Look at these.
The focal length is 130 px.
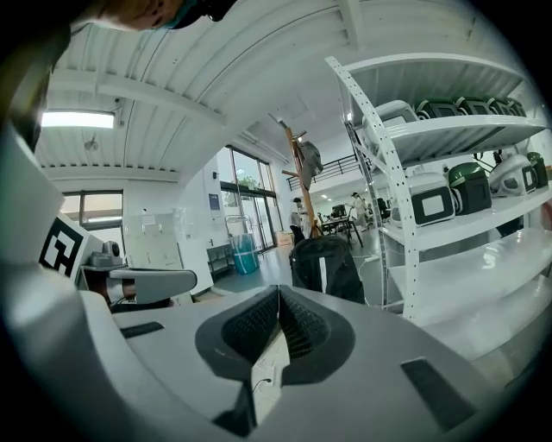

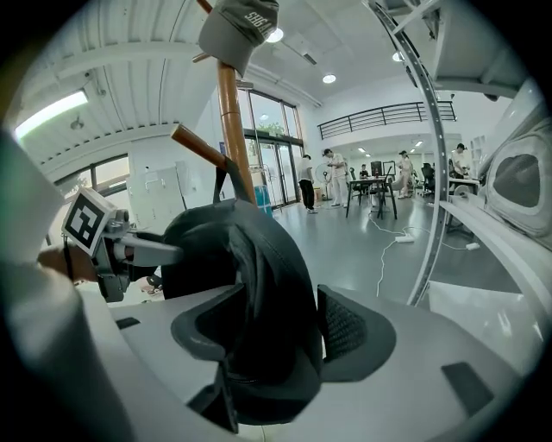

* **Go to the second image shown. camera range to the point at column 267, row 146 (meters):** 4.06
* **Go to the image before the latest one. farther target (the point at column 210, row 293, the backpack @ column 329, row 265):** point at column 210, row 293
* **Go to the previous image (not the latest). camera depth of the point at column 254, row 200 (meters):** 5.18
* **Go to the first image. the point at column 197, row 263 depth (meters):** 2.27
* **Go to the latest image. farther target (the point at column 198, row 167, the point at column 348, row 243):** point at column 198, row 167
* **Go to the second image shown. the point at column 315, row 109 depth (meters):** 4.93
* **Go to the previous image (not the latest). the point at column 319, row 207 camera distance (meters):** 6.42
